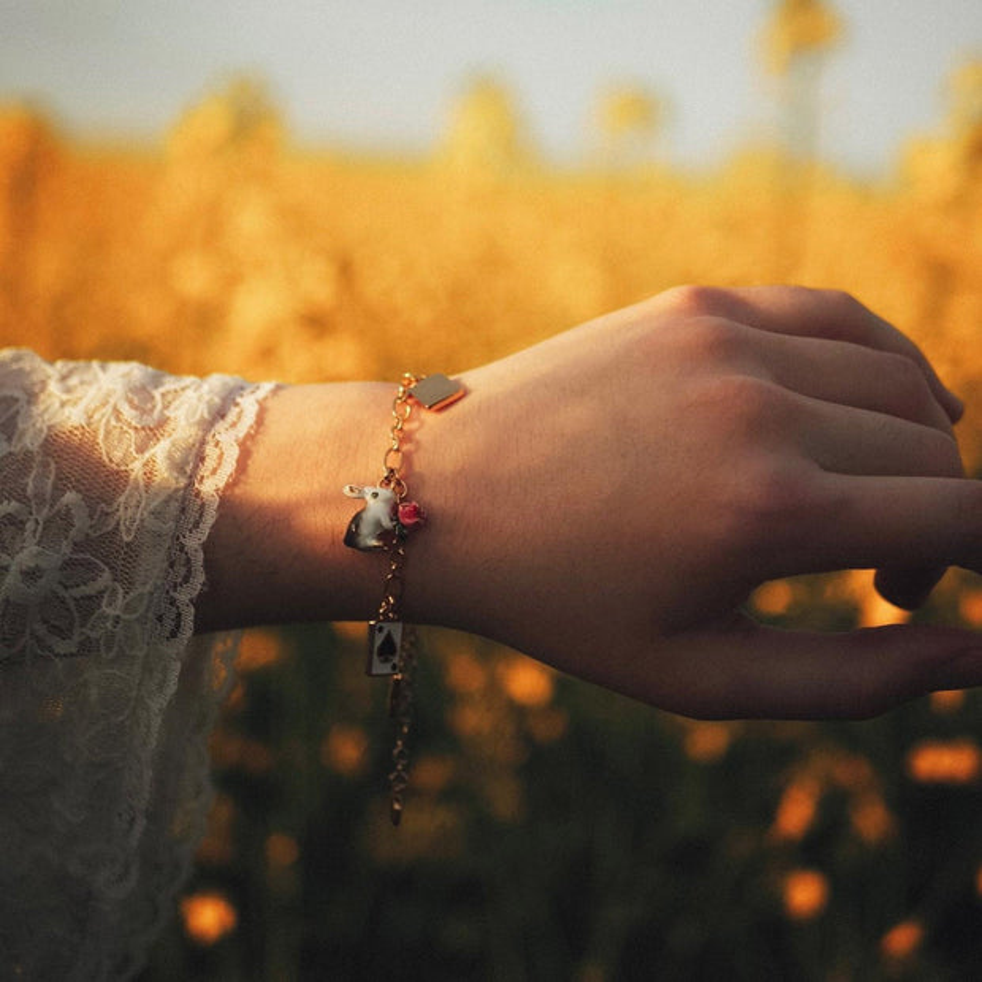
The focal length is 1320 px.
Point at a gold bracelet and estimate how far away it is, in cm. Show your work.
Location: (392, 540)
Endpoints: (395, 822), (407, 373)
Apparent size = sqrt((407 - 395)^2 + (822 - 373)^2) = 449 px
Real size: about 10.3 cm
Distance = focal length * real size / apparent size = 1320 * 10.3 / 449 = 30.3 cm
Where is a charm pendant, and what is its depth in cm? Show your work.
Location: (380, 518)
Endpoints: (344, 534), (420, 507)
Apparent size = sqrt((420 - 344)^2 + (534 - 507)^2) = 81 px
Real size: about 1.8 cm
Distance = focal length * real size / apparent size = 1320 * 1.8 / 81 = 29.3 cm
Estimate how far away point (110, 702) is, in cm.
29.5
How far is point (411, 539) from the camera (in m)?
0.30
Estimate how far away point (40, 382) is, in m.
0.32
